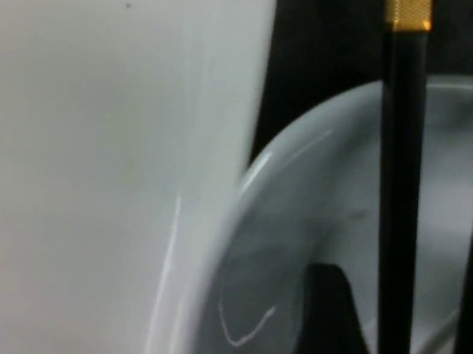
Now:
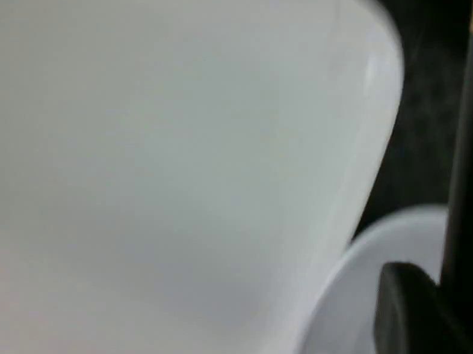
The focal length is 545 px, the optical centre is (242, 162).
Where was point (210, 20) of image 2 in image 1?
out of view
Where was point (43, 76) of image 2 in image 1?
out of view
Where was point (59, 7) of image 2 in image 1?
out of view
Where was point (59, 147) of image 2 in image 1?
out of view
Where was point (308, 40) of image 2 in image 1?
out of view
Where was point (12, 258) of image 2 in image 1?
out of view
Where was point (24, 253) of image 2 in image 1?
out of view
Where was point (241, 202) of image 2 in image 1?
[63, 152]
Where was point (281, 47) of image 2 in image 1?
out of view
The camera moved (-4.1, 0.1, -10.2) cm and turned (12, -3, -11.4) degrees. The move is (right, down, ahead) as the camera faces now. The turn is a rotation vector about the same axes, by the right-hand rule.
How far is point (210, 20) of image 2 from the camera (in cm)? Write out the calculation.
Match in image 1: out of view, so can't triangulate
Depth by eye ~ 22.9 cm
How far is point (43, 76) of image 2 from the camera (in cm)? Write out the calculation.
Match in image 1: out of view, so can't triangulate
Depth by eye ~ 25.0 cm
